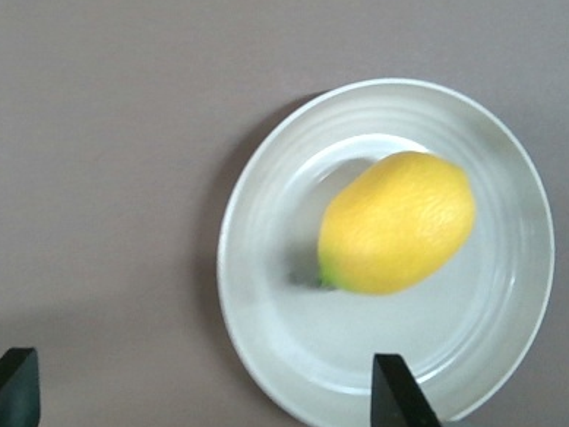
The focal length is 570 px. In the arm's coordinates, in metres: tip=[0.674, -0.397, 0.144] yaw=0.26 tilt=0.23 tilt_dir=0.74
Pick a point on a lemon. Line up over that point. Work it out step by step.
Lemon: pixel (398, 221)
Spot straight below the gripper: (167, 286)
Offset right in the image ≈ 0.103 m
Offset up in the image ≈ 0.037 m
Image right, in the arm's axes = (cos(yaw), sin(yaw)) = (cos(0.26), sin(0.26)) = (0.966, 0.257)
Image up, in the arm's axes = (-sin(yaw), cos(yaw)) = (-0.257, 0.966)
Move = offset right × image right + offset up × image up = 0.103 × (0.966, 0.257) + 0.037 × (-0.257, 0.966) = (0.090, 0.062) m
New position = tip + move = (0.674, -0.397) + (0.090, 0.062) = (0.764, -0.335) m
Distance to move = √(0.090² + 0.062²) = 0.109 m
Lined up already (within 0.02 m)? 0.109 ≥ 0.02, so no
